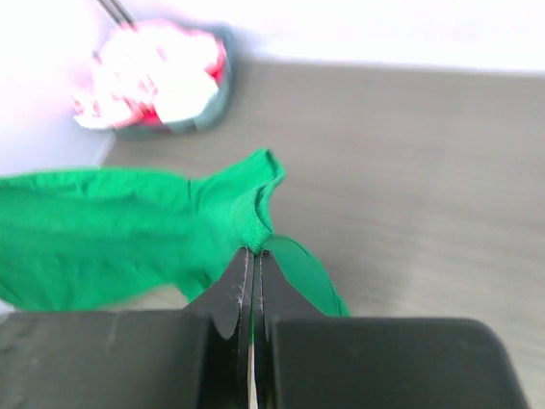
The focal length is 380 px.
Prompt: What's the depth of the spot at pixel x=114, y=18 in this frame (cm)? No need to be exact. Just the number.
Response: 87

Prompt: Measure the straight-line distance from the spot at pixel x=142, y=146 to the spot at pixel x=133, y=1. Use cm. No need to be exact. Just the number.
Response: 33

Prompt: Camera-to-spot at pixel x=133, y=1 range (cm)? No need to be exact. Just the number.
Response: 84

Prompt: So how far away from us is the spot at pixel x=142, y=146 in this picture (cm)? No need to be exact. Just the number.
Response: 84

Prompt: distance from camera to the spot at pixel x=529, y=299 (cm)? No need to be exact. Just the number.
Response: 48

Prompt: What depth does the camera see the spot at pixel x=194, y=58 at (cm)? No need to be exact. Just the number.
Response: 78

